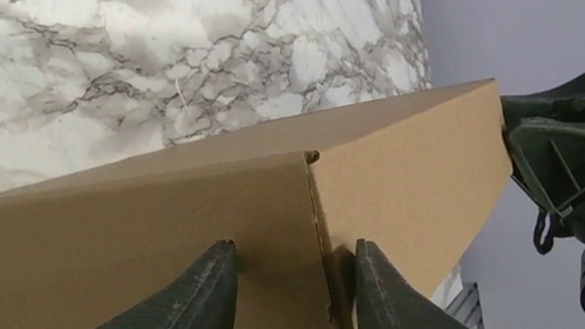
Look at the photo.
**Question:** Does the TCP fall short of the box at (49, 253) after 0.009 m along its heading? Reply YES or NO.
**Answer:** YES

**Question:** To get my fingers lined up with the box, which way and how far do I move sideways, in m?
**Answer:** 0.082 m left

